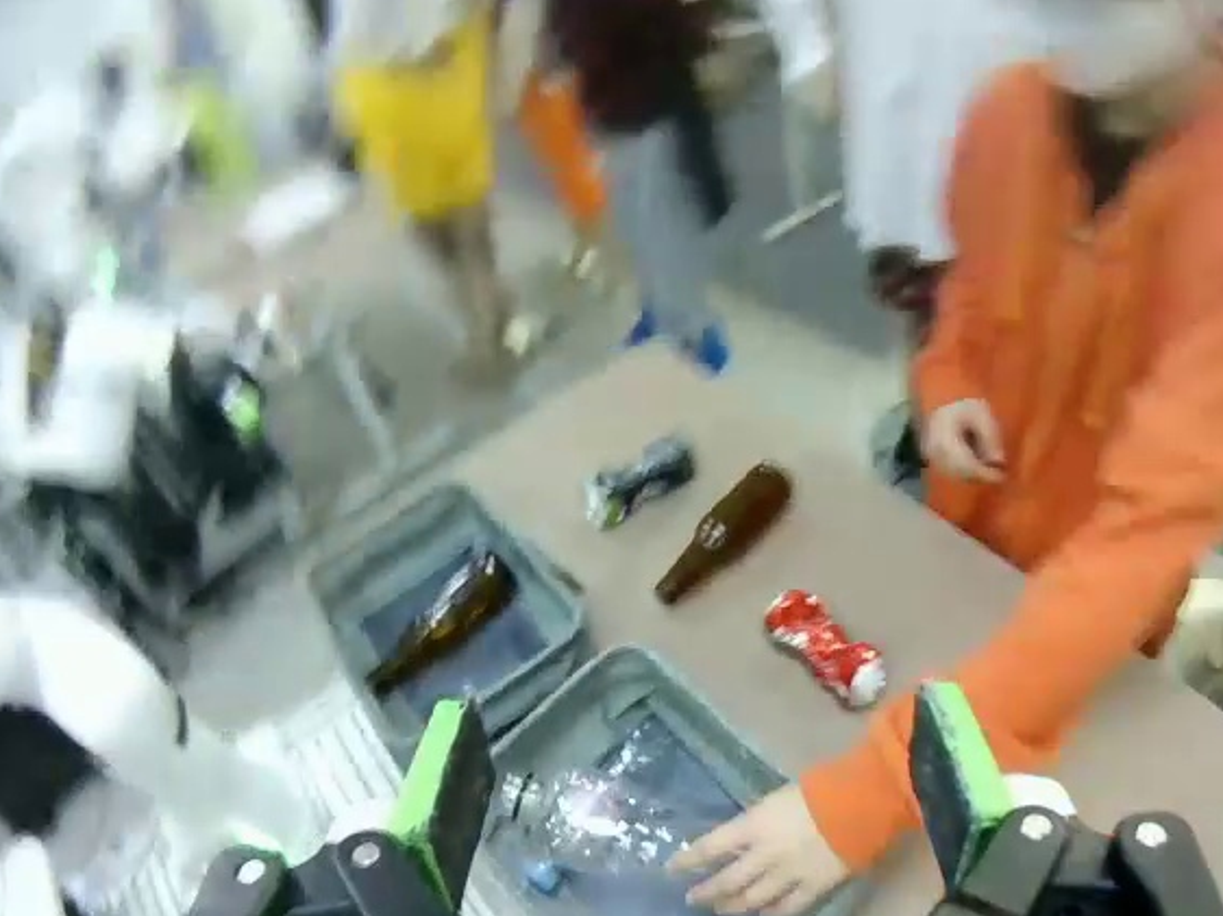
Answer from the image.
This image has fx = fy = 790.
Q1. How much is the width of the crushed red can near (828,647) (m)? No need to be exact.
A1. 0.05 metres

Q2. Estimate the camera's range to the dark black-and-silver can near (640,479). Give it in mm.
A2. 887 millimetres

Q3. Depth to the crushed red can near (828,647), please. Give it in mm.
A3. 695 millimetres

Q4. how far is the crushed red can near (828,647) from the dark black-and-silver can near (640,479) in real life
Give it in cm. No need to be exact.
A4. 30 centimetres

